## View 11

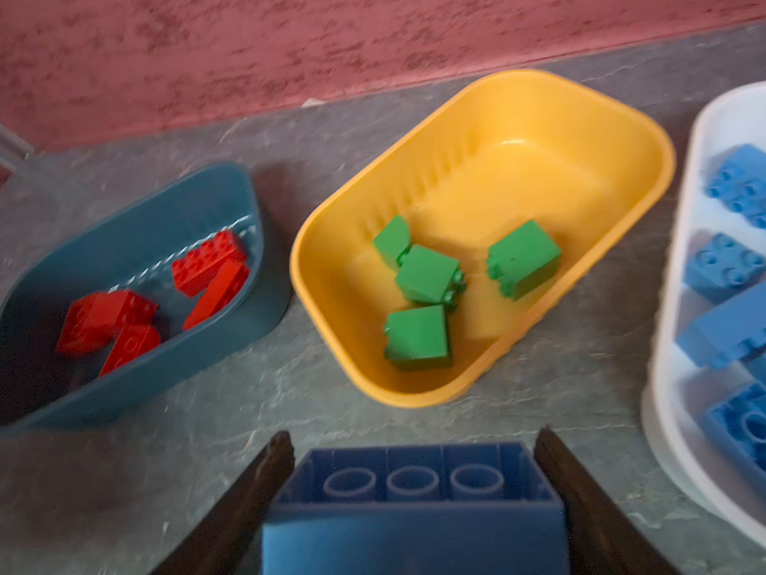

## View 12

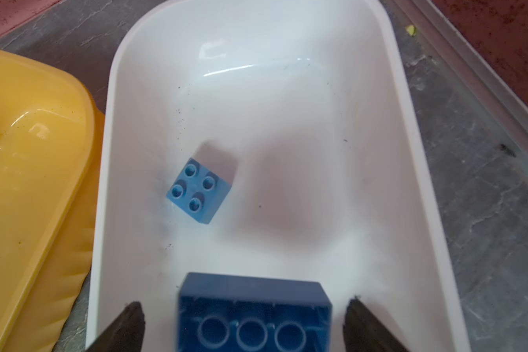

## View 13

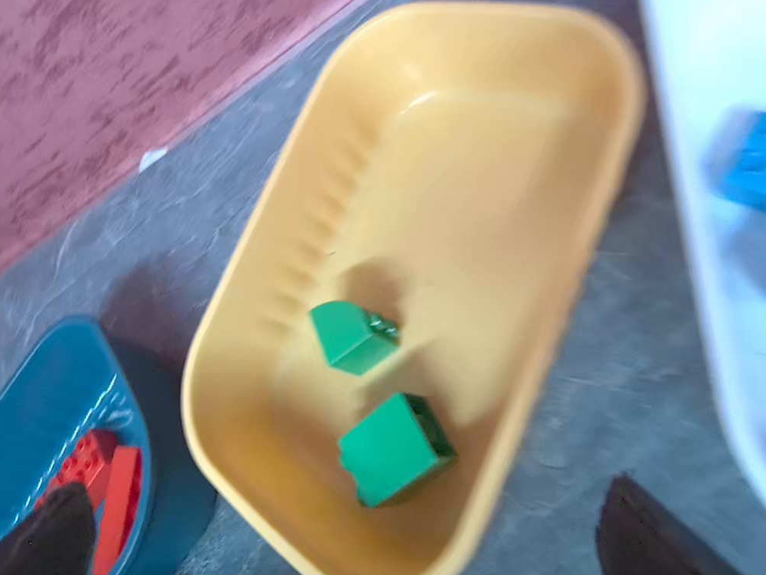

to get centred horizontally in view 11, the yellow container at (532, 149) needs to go left.
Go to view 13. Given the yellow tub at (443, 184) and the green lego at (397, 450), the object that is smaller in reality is the green lego.
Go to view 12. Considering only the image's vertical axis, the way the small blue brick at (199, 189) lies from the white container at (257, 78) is down.
